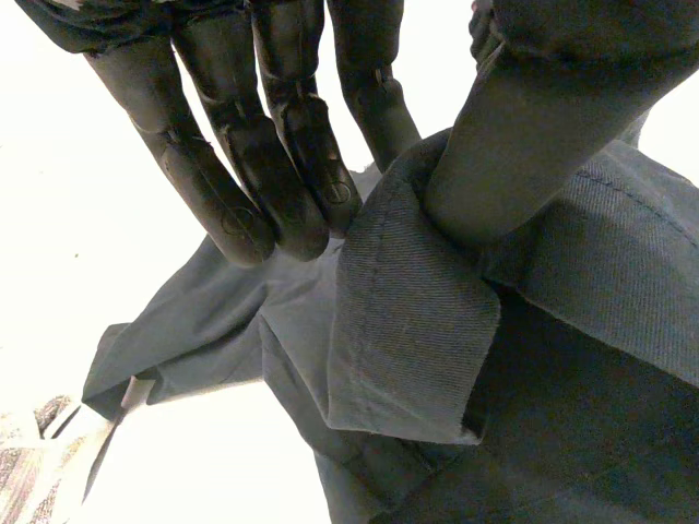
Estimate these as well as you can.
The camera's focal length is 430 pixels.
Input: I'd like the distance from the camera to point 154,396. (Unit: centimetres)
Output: 37.3 cm
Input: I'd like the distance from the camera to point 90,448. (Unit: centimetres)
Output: 36.1 cm
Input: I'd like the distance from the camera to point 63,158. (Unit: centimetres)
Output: 59.2 cm
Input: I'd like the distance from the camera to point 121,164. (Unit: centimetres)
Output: 63.2 cm
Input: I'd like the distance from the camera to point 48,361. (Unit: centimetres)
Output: 62.7 cm
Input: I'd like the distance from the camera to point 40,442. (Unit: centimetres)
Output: 40.0 cm
